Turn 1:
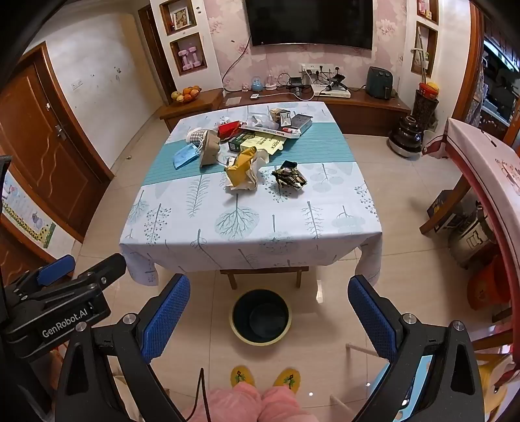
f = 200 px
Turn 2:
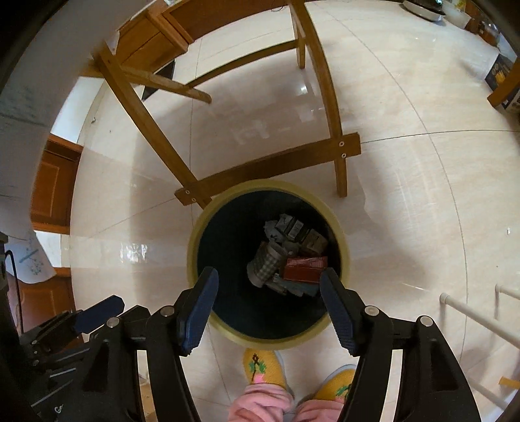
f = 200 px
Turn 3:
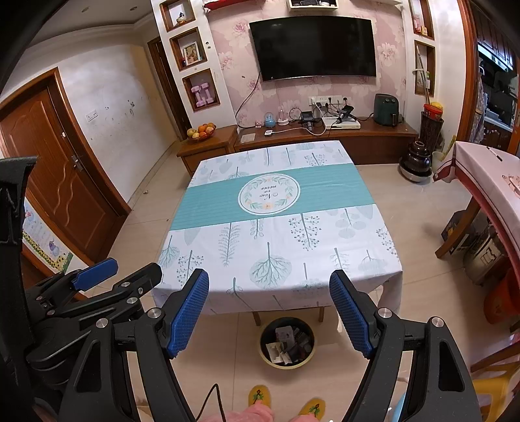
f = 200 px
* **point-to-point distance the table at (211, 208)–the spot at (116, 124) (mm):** 2439
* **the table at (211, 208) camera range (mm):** 652
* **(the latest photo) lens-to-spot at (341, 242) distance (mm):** 487
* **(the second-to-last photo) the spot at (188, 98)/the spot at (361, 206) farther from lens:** spot at (188, 98)
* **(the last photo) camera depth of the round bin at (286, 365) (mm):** 678
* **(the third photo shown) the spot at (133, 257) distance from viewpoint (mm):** 1499
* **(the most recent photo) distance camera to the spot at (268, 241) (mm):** 526
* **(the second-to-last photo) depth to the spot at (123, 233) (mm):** 720
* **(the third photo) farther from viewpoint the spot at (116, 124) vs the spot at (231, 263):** spot at (116, 124)
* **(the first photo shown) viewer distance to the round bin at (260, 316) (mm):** 874
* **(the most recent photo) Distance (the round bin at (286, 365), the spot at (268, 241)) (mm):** 573
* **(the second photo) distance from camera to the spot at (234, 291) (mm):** 373
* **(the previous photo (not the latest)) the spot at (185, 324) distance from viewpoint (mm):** 66
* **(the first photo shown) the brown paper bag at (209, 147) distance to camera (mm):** 503
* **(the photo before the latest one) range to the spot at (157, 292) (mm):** 624
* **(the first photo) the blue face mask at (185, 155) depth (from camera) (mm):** 569
